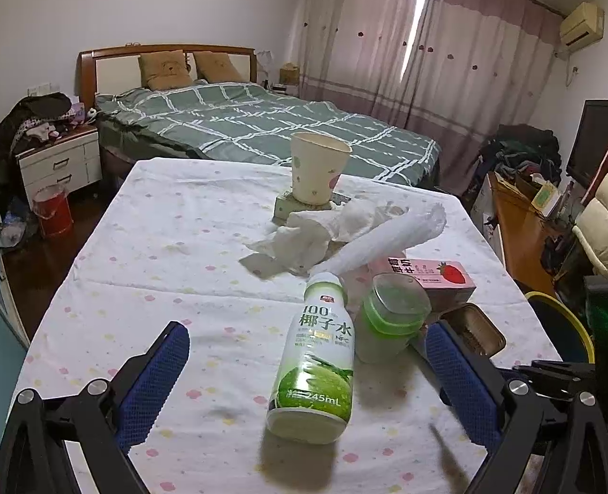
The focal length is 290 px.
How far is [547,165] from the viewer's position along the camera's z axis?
1628 millimetres

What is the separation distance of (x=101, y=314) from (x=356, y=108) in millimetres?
3321

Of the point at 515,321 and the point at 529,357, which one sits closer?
the point at 529,357

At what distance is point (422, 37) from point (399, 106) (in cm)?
86.4

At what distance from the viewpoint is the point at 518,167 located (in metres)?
1.73

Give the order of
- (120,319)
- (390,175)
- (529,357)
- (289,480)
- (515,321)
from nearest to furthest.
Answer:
1. (289,480)
2. (120,319)
3. (529,357)
4. (515,321)
5. (390,175)

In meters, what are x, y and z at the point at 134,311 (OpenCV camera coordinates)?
(-0.159, 0.061, 0.237)

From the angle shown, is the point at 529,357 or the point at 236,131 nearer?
the point at 529,357

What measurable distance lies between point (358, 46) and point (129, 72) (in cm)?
239.2

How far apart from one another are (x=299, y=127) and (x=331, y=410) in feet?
5.42

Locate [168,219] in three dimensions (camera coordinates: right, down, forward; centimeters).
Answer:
(-18.2, -3.7, 36.3)

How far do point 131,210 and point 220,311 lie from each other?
225mm

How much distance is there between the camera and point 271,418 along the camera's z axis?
0.518ft

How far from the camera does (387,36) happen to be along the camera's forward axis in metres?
2.48

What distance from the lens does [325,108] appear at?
218.5 centimetres

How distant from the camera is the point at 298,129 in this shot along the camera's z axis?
155.9cm

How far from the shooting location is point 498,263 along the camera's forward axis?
0.43 m

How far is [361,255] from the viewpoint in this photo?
0.896 ft

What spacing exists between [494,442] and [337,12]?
12.363ft

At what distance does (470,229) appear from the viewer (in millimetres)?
487

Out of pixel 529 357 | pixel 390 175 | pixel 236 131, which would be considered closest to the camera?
pixel 529 357

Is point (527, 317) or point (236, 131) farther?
point (236, 131)

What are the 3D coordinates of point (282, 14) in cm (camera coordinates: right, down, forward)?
(-25.7, -277.7, 267.7)
